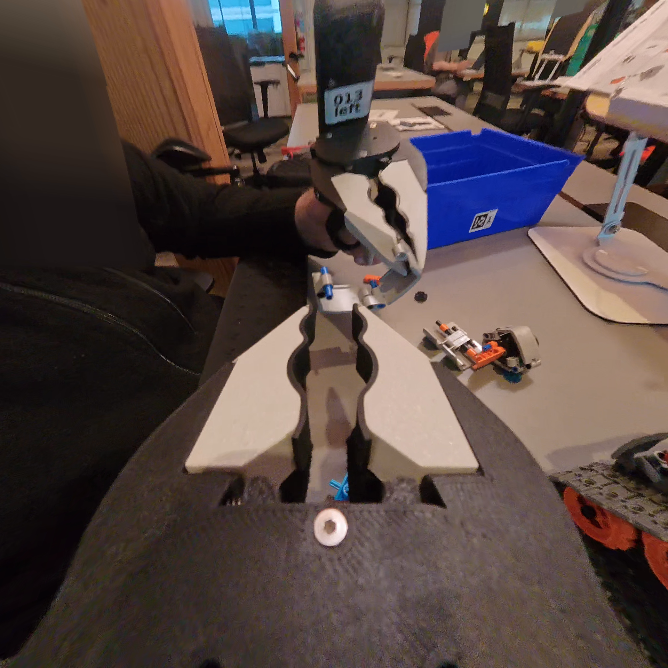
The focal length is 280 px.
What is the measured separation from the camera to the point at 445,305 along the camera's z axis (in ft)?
1.14

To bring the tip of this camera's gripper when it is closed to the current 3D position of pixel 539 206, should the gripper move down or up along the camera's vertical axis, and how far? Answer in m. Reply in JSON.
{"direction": "up", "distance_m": 0.188}

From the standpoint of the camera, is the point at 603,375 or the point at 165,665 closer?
the point at 165,665

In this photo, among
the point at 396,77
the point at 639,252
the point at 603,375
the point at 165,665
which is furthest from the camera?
the point at 396,77

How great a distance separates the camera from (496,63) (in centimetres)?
204.6

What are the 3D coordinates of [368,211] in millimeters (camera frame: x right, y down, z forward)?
(25, -88, 201)

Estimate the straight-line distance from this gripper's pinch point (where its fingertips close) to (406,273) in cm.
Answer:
6.5

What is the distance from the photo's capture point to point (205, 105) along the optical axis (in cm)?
59.6

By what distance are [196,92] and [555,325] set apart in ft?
2.43

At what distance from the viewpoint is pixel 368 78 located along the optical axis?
21.2 cm

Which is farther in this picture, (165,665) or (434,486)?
(434,486)

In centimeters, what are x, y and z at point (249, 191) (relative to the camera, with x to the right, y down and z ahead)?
(-11.8, -19.8, 39.1)

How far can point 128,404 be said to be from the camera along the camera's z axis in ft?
0.70

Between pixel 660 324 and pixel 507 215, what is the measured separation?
0.23 m

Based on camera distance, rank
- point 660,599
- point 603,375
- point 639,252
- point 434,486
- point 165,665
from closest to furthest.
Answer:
point 165,665
point 434,486
point 660,599
point 603,375
point 639,252

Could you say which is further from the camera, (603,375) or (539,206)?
(539,206)

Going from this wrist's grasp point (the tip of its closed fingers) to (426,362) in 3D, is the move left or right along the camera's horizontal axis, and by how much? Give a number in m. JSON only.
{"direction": "right", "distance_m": 0.031}

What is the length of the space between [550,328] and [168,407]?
39.9 centimetres

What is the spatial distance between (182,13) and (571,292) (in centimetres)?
79.9

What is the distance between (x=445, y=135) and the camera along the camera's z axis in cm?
51.6

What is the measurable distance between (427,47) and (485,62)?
5.041ft

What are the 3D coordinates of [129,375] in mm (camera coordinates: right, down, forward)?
(-159, 33, 218)

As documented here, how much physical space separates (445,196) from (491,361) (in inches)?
9.06

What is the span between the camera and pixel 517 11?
4.78 metres

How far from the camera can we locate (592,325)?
0.32 meters

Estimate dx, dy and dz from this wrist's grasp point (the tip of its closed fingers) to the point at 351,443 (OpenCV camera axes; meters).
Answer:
(0.014, 0.105, 0.078)

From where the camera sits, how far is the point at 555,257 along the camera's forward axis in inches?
15.83
